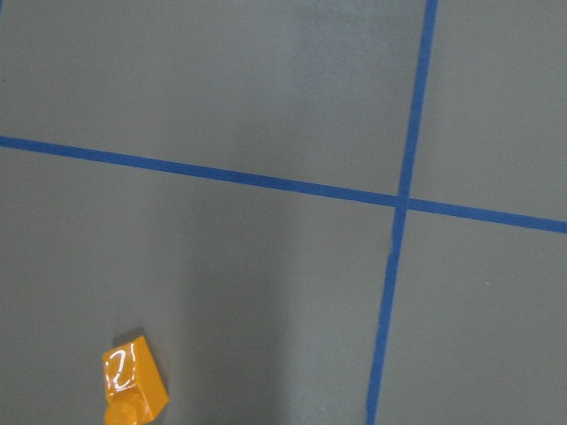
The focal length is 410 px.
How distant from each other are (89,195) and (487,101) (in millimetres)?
364

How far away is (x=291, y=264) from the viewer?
1.187ft

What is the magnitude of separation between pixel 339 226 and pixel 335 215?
0.033 feet

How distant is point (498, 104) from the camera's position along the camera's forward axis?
355mm

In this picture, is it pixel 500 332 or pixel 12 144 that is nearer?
pixel 500 332

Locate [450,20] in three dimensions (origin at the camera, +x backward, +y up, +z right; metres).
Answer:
(-0.360, 0.168, 0.146)

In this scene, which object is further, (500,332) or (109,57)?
(109,57)

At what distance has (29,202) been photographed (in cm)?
37.6

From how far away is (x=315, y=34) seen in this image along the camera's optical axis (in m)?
0.37

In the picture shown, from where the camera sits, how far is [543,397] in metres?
0.35

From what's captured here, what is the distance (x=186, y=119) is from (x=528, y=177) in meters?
0.30

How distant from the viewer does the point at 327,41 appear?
365mm

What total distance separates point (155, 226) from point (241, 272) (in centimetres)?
8.8

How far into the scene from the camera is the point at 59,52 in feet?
1.24

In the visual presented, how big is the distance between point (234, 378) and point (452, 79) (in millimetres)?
326

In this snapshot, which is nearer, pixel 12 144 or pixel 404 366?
pixel 404 366

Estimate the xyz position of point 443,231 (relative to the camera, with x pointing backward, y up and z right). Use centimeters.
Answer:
(-35.6, -1.8, 13.8)

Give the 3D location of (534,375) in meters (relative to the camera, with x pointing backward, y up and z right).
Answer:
(-0.349, -0.141, 0.214)

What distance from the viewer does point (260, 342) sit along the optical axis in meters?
0.36

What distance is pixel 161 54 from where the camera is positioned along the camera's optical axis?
0.37 m

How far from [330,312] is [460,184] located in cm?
15.9
